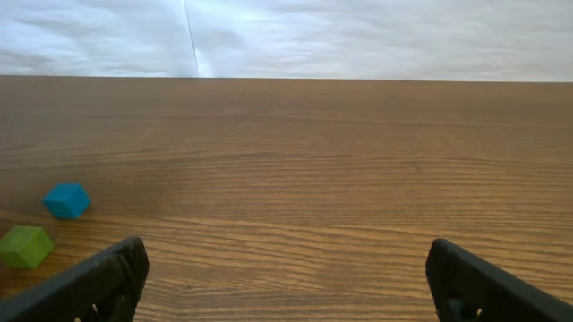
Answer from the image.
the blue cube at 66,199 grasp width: 41 millimeters
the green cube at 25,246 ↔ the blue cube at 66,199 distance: 60 millimeters
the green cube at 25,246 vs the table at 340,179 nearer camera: the green cube
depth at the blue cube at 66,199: 300 millimeters
